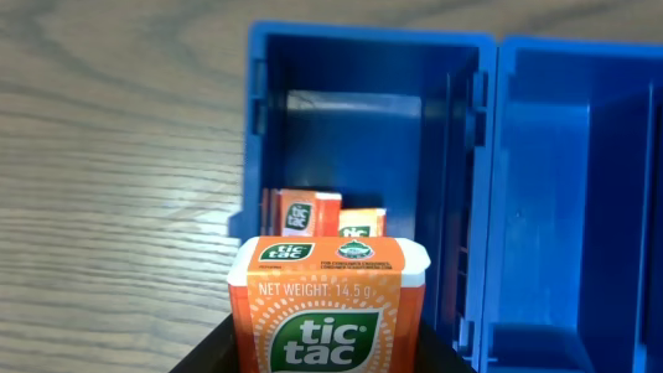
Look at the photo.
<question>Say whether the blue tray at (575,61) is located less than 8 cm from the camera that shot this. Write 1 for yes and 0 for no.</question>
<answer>0</answer>
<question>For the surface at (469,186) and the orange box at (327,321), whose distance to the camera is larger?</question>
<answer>the surface at (469,186)</answer>
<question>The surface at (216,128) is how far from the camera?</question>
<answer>24.1 cm</answer>
